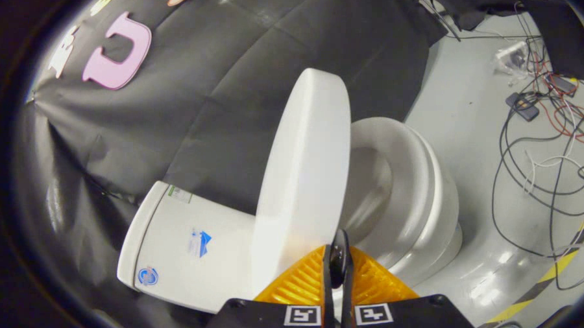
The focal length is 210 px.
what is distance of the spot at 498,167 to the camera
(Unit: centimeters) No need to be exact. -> 40 centimeters
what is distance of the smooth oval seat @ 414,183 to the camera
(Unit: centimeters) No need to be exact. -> 21 centimeters
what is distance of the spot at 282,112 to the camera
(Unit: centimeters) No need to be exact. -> 68 centimeters
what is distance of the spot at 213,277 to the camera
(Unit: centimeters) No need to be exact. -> 35 centimeters
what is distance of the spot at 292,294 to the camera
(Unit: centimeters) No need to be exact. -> 8 centimeters
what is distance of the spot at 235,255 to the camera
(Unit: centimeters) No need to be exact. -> 43 centimeters
